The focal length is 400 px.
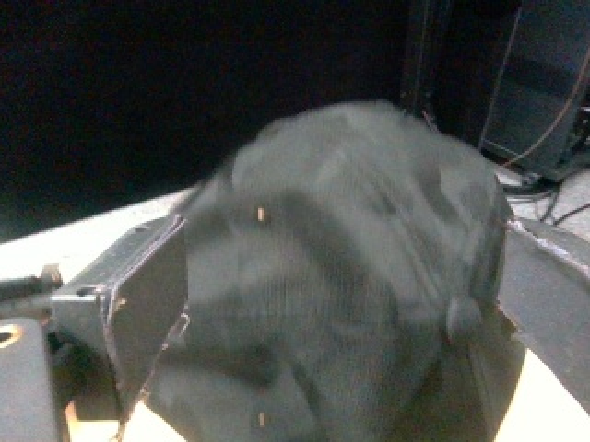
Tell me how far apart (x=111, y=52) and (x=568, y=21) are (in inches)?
49.45

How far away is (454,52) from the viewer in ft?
4.62

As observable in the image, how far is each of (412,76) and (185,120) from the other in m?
0.80

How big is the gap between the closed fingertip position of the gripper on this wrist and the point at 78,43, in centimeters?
105.4

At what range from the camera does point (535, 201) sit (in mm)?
1486

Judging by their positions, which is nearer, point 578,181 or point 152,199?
point 152,199

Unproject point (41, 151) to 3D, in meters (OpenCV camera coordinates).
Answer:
(-0.652, -0.178, 1.033)

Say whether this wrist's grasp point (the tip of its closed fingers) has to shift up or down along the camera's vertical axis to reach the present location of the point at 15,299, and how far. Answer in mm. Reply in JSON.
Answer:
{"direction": "down", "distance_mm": 50}

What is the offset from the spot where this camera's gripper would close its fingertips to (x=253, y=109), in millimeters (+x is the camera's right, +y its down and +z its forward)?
(-138, -353, 1128)

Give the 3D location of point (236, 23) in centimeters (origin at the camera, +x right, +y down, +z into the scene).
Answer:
(-15.4, -52.9, 106.7)

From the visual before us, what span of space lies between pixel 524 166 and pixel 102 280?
1709mm

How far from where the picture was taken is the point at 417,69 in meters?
1.36

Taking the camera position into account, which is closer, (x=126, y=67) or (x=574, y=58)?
(x=126, y=67)

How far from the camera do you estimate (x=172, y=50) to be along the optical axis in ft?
3.39

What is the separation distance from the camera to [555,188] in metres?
1.52

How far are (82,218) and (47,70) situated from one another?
1.420ft

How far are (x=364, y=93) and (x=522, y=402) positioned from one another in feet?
4.05

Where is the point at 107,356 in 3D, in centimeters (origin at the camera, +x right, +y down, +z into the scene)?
(-3.1, 2.3, 6.7)

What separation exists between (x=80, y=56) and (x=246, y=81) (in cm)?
43.2

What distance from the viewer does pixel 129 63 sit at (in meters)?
1.01

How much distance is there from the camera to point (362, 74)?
1347 mm

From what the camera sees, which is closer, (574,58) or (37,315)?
(37,315)

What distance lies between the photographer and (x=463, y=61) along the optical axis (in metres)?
1.41

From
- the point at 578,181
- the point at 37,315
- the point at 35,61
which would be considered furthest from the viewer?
the point at 578,181

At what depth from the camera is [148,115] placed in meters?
1.10

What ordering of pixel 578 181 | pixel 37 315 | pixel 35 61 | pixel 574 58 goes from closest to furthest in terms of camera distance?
1. pixel 37 315
2. pixel 35 61
3. pixel 574 58
4. pixel 578 181

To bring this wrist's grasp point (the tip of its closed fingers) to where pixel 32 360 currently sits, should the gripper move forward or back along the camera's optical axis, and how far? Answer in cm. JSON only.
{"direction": "back", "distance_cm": 5.6}
